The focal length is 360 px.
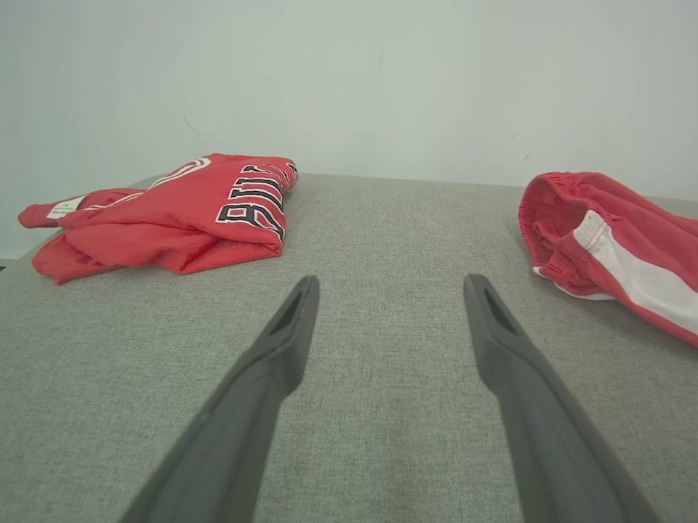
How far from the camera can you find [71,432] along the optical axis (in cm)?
18.9

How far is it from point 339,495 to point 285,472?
2.9cm

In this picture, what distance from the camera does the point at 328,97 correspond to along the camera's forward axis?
1.994 feet

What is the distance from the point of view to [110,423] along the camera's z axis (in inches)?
7.60

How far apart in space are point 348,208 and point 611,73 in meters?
0.523

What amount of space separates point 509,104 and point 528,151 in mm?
91

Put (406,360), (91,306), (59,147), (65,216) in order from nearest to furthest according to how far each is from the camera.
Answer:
(406,360), (91,306), (65,216), (59,147)

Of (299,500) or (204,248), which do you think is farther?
(204,248)

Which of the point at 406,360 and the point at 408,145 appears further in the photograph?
the point at 408,145

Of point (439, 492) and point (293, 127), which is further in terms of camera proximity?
point (293, 127)

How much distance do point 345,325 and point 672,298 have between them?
0.720 ft

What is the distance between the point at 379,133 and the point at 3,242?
86.0 centimetres

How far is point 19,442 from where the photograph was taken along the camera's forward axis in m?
0.185

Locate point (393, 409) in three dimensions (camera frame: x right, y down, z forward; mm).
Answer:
(25, 83, 193)

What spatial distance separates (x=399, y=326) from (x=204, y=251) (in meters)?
0.175

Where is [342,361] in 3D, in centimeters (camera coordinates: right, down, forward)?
(-0.4, 6.2, 21.8)

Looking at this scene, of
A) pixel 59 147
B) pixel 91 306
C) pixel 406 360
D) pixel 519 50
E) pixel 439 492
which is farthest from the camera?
pixel 59 147

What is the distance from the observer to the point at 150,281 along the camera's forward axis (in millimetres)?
289

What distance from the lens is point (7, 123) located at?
0.689 m

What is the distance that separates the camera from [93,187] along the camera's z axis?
2.400 feet

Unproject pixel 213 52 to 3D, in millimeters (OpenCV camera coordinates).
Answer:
(-215, -335, 595)

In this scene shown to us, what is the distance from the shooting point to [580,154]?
1.974ft

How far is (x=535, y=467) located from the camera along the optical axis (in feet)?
0.193
